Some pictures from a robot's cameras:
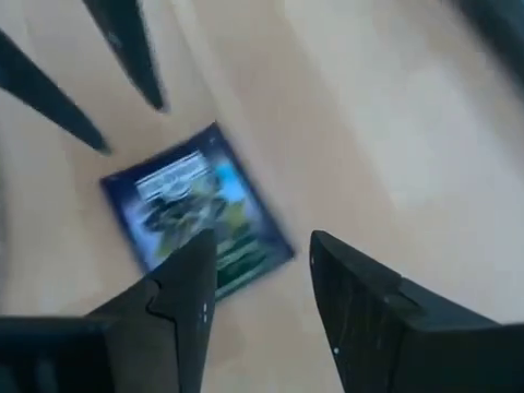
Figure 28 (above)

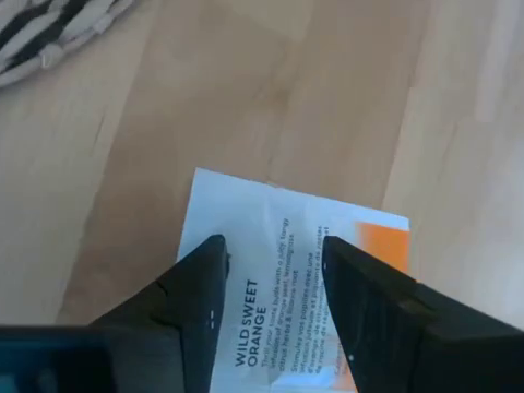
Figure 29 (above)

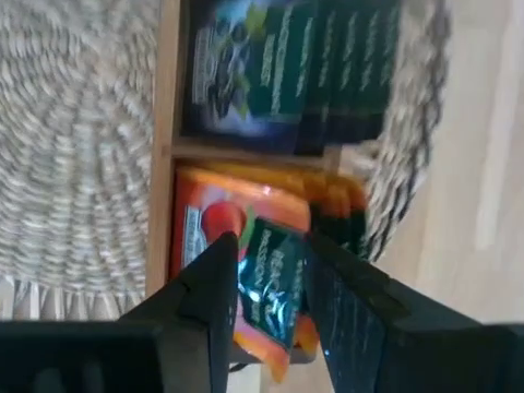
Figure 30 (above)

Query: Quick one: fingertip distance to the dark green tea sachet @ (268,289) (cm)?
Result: 2.0
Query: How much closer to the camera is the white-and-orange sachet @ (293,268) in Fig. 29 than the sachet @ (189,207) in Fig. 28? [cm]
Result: 6.0
